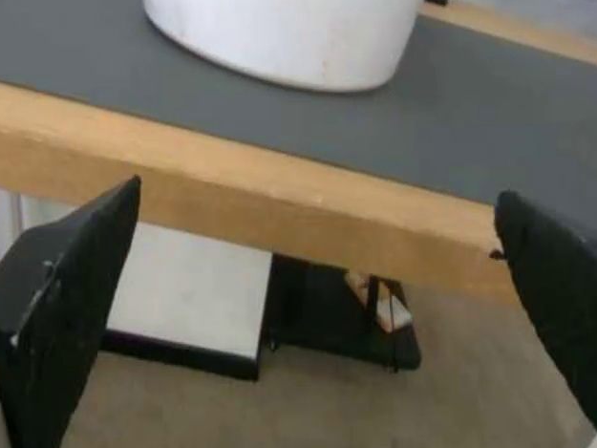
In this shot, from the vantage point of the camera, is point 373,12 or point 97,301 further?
point 373,12

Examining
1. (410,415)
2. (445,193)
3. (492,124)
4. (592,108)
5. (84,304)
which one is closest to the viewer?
(84,304)

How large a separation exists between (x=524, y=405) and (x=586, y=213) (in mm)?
1228

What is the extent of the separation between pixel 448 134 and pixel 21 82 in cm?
24.2

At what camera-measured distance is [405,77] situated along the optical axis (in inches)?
14.16

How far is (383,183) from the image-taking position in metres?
0.231

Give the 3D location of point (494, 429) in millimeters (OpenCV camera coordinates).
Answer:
(508, 400, 1233)

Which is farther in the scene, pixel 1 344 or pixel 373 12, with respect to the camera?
pixel 373 12

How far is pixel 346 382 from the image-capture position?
122.1cm

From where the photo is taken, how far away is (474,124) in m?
0.319

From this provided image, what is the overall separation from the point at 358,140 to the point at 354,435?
0.955 m

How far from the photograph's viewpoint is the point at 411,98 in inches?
12.93

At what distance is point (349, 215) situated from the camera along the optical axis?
0.208m

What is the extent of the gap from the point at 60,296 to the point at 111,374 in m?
1.084

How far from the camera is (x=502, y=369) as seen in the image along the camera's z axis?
1407 mm

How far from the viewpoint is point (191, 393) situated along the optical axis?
1086 mm

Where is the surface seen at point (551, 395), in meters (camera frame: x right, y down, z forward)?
(0.730, 0.372, 1.373)

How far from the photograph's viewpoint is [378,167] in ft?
0.781

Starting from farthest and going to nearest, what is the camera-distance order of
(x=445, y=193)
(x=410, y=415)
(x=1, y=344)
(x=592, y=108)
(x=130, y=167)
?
(x=410, y=415)
(x=592, y=108)
(x=445, y=193)
(x=130, y=167)
(x=1, y=344)

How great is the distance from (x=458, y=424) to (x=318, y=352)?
14.93 inches

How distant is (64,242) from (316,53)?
0.199 metres

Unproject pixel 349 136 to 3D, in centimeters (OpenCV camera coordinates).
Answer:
(2.8, -3.7, 25.8)
